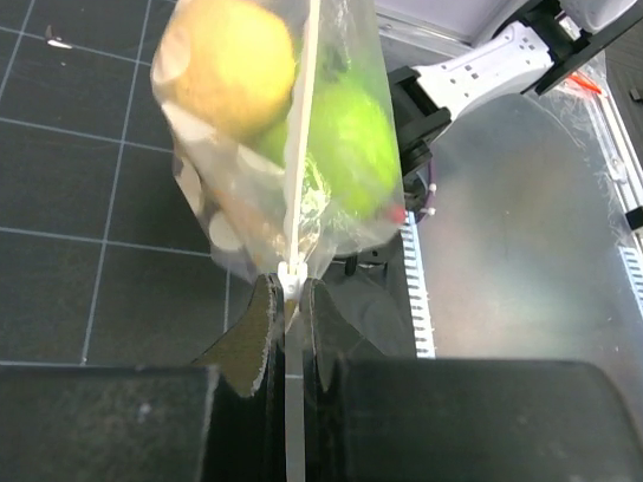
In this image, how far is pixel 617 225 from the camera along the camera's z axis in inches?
26.98

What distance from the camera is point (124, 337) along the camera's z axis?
14.39 inches

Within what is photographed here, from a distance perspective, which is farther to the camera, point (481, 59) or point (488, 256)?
point (488, 256)

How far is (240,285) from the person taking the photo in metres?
0.423

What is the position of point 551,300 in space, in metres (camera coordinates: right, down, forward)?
(0.278, 0.072, 0.570)

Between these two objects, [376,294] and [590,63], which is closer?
[376,294]

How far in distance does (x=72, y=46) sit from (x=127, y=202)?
7.18 inches

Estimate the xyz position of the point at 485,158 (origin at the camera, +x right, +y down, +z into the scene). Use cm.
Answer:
(22.0, -11.1, 62.9)

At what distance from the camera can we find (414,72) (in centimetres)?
40.4

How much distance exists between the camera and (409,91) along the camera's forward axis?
40.4 centimetres

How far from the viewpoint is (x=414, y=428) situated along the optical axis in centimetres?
3.2

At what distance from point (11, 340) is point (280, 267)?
0.963 feet

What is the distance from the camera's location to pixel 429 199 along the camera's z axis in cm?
54.6

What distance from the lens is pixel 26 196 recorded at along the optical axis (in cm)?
37.6

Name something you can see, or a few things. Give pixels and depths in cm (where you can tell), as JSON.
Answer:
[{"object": "white strip", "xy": [294, 280], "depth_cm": 14.2}, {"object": "lemon", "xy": [227, 58]}]

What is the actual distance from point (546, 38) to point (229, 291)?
0.420 metres

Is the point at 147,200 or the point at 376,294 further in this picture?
the point at 376,294

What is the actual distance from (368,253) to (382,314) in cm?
6.4
